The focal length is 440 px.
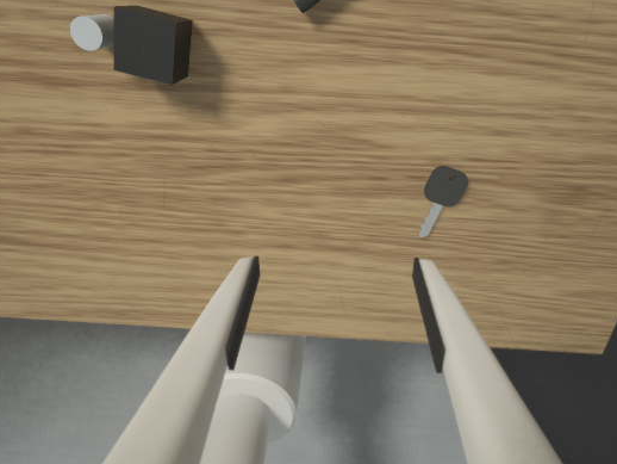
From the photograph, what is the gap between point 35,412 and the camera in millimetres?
604

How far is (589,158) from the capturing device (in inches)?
10.83

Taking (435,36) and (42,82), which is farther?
(42,82)

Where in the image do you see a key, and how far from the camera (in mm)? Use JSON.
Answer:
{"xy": [442, 193], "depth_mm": 291}

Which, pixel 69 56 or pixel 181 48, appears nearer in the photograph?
pixel 181 48

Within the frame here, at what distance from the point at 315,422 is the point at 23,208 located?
43.5 centimetres

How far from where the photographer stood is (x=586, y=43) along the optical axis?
245 millimetres

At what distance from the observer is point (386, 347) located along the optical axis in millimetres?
722

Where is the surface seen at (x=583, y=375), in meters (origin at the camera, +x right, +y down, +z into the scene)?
(0.733, 0.381, 1.139)

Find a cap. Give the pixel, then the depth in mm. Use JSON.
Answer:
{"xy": [93, 31], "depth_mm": 243}

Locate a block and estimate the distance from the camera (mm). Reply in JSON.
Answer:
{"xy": [151, 44], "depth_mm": 240}

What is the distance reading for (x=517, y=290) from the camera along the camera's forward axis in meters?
0.326

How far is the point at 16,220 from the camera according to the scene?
331 mm

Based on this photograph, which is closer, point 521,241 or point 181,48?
point 181,48

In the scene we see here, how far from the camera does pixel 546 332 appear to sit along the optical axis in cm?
34.2

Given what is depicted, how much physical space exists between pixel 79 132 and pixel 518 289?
0.325 m

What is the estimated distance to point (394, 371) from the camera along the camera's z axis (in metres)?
0.675

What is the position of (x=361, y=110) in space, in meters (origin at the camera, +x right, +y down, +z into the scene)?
(0.033, -0.075, 0.274)

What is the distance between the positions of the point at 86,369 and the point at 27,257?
15.42 inches

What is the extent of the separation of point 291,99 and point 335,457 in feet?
1.492
